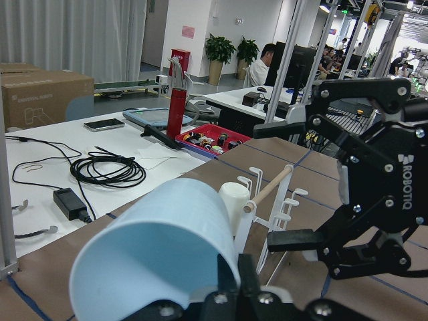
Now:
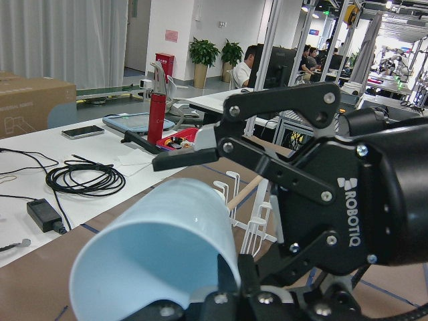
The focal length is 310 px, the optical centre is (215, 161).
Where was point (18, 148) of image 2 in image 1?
[43, 138]
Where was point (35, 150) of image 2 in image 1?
[59, 140]
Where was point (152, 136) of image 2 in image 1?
[171, 130]
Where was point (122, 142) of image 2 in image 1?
[141, 135]
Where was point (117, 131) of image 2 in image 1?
[136, 125]
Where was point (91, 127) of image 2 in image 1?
[112, 120]
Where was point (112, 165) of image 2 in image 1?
[133, 158]
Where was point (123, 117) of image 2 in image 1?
[140, 111]
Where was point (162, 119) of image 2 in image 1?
[182, 114]
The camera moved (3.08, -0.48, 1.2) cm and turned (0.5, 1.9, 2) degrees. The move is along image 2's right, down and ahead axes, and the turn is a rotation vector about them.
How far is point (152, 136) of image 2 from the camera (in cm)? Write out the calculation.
Match in image 1: (171, 130)
Lens distortion: small
Corrected for the turn = (171, 130) rotated by (-0.5, -1.9, -2) degrees = (159, 134)
Parallax in x = 159 - 152 = 7 px, too small to triangulate
Depth ≈ 134.8 cm
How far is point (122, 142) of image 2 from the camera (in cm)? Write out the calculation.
Match in image 1: (141, 135)
Lens distortion: small
Corrected for the turn = (141, 135) rotated by (-0.5, -1.9, -2) degrees = (129, 140)
Parallax in x = 129 - 122 = 7 px, too small to triangulate
Depth ≈ 132.5 cm
